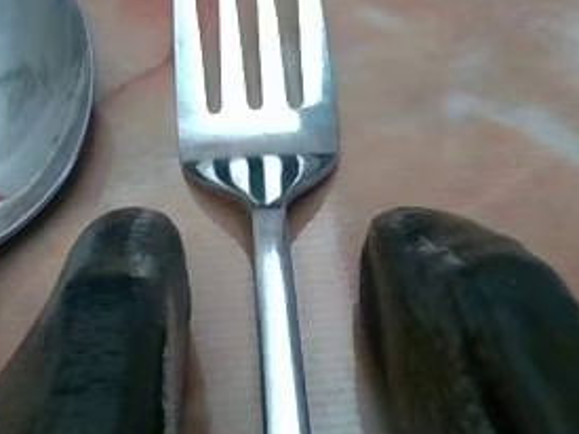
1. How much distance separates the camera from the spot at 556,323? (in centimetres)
7.4
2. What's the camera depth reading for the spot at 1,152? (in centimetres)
11.6
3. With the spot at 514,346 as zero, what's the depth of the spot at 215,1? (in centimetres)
7.6
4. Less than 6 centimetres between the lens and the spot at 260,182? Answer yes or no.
no
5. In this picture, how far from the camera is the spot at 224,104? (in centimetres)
13.0
